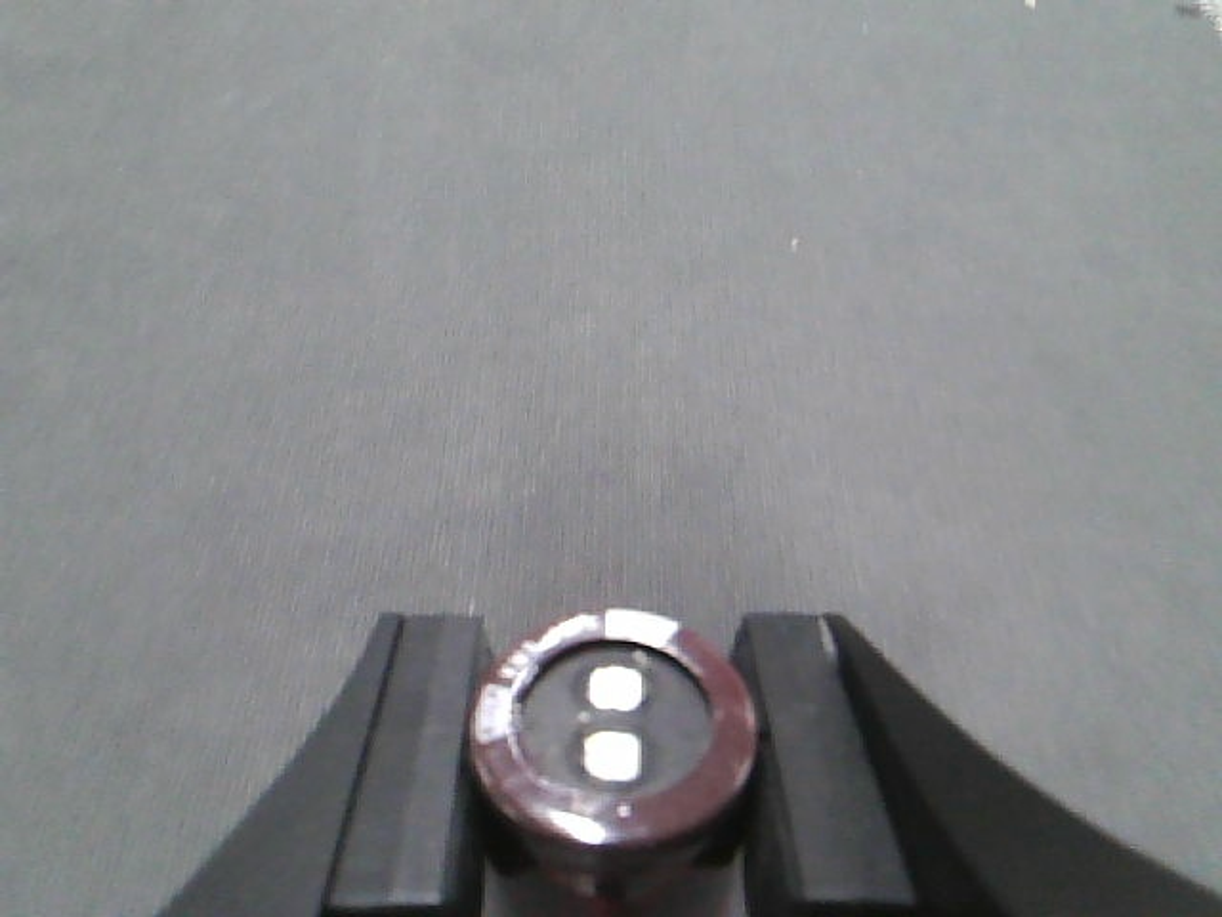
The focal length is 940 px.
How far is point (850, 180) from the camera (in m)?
0.448
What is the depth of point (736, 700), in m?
0.093
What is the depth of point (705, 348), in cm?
37.7
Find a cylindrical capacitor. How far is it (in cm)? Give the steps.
Position in the image: (613, 725)
Edge pixels: (472, 763), (751, 763)
Apparent span = 751 - 472 = 279 px
True span: about 2.5 cm
Distance = focal length * true span / apparent span = 940 * 2.5 / 279 = 8.4 cm
